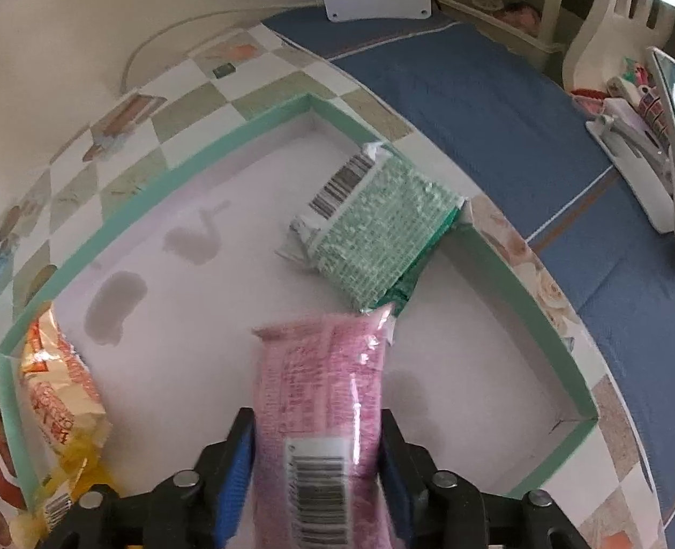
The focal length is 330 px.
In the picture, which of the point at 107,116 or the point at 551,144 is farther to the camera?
the point at 107,116

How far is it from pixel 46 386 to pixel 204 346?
0.314ft

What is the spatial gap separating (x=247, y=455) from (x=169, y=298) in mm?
114

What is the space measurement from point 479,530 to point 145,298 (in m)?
0.193

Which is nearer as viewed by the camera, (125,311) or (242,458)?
(242,458)

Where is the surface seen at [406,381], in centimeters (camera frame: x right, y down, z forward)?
(3.1, 4.6, 13.8)

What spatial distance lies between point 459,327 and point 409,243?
0.050m

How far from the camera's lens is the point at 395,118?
210mm

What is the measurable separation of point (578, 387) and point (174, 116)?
13.35 inches

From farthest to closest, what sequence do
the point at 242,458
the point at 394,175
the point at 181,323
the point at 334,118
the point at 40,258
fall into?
1. the point at 40,258
2. the point at 334,118
3. the point at 181,323
4. the point at 394,175
5. the point at 242,458

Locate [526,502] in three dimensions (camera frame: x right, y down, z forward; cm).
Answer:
(5.0, 5.4, 5.8)

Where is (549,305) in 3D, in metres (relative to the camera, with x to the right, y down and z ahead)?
(0.112, 0.012, 0.148)

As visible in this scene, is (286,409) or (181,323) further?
(181,323)

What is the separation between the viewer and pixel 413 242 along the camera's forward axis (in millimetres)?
125

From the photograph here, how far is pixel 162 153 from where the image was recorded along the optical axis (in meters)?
0.226

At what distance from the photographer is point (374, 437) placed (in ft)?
0.290

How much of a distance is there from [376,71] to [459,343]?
0.224 metres

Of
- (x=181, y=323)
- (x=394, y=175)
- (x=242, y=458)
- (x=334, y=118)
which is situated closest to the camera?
(x=242, y=458)

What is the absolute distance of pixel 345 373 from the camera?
96 mm

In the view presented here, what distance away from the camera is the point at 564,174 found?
0.183 metres

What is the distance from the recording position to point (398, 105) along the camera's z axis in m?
0.216

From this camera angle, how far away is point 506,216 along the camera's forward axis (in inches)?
6.74

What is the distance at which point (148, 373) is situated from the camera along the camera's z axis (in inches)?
5.98
